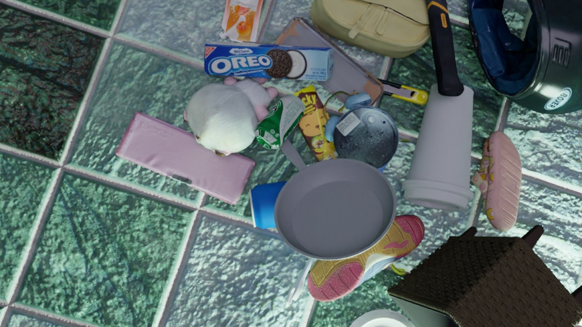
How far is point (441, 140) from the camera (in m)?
1.074
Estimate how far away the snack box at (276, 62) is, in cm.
110.1
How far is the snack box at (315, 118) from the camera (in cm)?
114.9
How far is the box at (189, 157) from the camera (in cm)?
110.6
